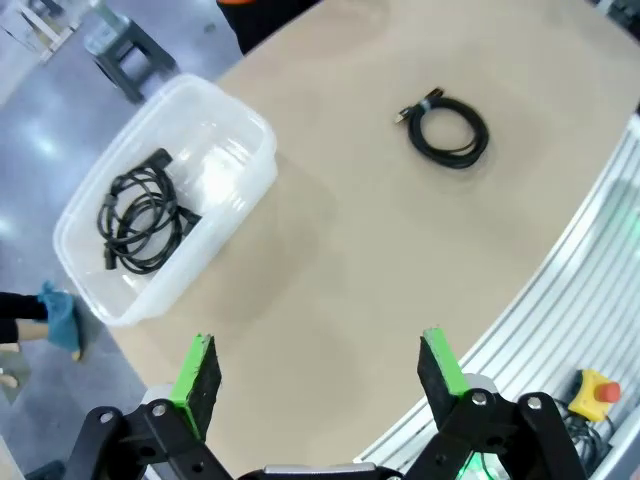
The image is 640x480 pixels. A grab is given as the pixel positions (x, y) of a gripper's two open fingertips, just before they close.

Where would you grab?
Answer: [[392, 114], [427, 126]]

